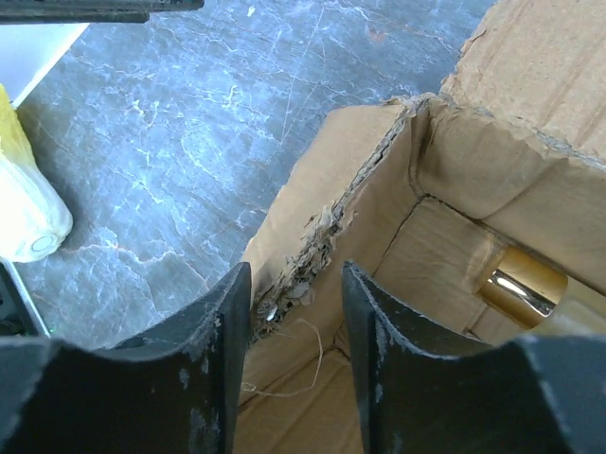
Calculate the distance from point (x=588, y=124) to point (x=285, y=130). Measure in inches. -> Straight line: 9.8 inches.
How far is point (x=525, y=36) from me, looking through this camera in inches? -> I'd say 4.5 inches.
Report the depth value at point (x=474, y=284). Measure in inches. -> 10.6 inches.
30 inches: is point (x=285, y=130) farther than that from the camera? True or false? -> False
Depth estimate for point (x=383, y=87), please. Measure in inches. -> Point (x=383, y=87) sits about 11.9 inches away.
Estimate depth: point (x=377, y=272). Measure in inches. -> Its depth is about 11.5 inches.
